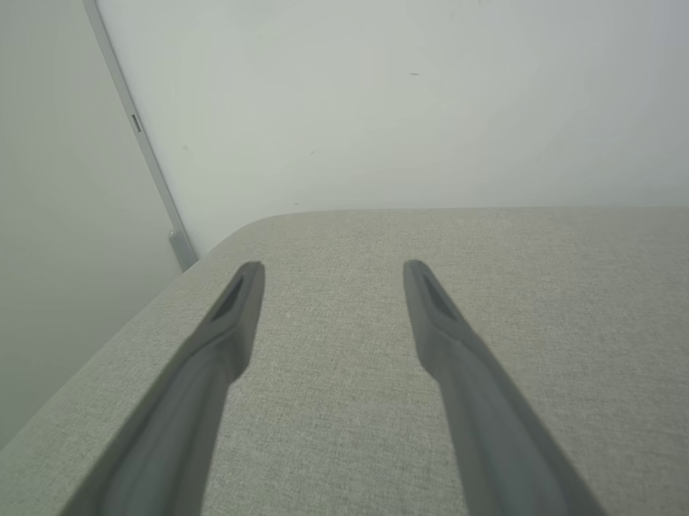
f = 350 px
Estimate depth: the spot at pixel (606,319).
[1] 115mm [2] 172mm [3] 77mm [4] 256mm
[4]
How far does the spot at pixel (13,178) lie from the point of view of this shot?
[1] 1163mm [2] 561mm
[2]
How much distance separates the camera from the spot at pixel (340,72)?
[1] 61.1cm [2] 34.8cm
[1]
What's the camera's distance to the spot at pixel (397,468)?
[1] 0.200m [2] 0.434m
[1]
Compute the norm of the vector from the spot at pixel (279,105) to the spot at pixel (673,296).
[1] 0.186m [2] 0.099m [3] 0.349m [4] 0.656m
[4]
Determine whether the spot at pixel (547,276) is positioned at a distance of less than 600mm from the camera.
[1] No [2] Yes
[2]
